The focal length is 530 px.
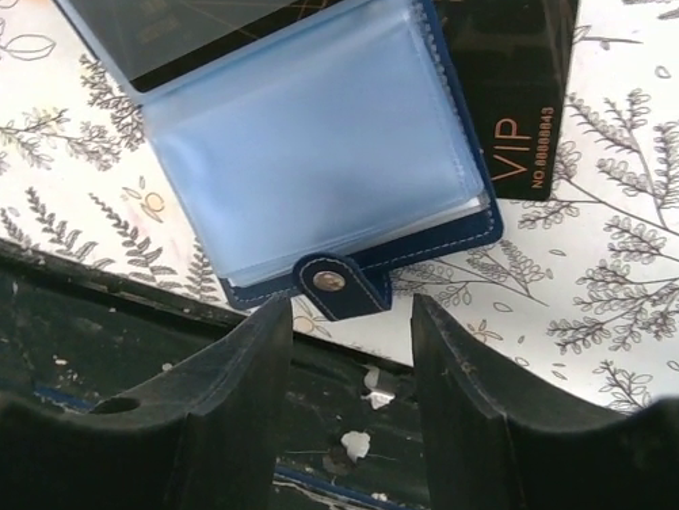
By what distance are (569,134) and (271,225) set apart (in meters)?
0.097

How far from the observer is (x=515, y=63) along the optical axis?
14.9cm

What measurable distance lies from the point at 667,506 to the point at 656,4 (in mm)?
145

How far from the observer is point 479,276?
0.181 metres

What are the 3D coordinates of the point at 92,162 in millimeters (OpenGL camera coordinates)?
(-93, 35, -201)

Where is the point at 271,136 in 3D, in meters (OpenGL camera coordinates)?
(-0.021, 0.037, -0.165)

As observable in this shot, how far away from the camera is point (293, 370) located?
0.227 m

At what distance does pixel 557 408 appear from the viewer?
0.073 m

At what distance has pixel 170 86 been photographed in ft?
0.547

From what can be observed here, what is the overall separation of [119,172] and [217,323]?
0.235 feet

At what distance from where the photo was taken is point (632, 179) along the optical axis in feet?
0.508

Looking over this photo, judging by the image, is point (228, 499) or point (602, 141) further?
point (602, 141)

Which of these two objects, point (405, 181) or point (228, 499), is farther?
point (405, 181)

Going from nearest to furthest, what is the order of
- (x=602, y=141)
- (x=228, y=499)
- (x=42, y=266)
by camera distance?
(x=228, y=499) → (x=602, y=141) → (x=42, y=266)

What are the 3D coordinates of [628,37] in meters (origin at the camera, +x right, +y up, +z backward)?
(0.078, 0.059, -0.139)

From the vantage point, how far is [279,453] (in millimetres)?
249

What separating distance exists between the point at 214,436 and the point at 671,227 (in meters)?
0.151

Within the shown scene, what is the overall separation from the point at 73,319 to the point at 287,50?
0.167m

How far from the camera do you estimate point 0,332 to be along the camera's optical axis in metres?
0.260

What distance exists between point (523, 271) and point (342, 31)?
3.78 inches

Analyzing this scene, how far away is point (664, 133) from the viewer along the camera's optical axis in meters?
0.147

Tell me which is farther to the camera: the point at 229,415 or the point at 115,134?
the point at 115,134

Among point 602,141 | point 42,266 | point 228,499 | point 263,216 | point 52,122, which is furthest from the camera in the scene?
point 42,266
